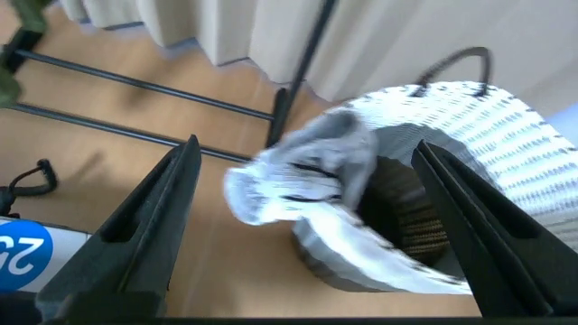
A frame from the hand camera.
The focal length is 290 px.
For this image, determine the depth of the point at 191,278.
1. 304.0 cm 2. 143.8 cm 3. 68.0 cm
3.

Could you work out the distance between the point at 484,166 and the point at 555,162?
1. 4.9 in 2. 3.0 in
1.

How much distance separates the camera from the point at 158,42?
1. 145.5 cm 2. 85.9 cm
2.

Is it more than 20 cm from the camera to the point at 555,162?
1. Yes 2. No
1.

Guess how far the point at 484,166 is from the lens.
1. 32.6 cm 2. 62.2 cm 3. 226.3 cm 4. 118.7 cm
2.

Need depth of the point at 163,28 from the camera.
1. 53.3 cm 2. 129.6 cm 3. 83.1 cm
3.

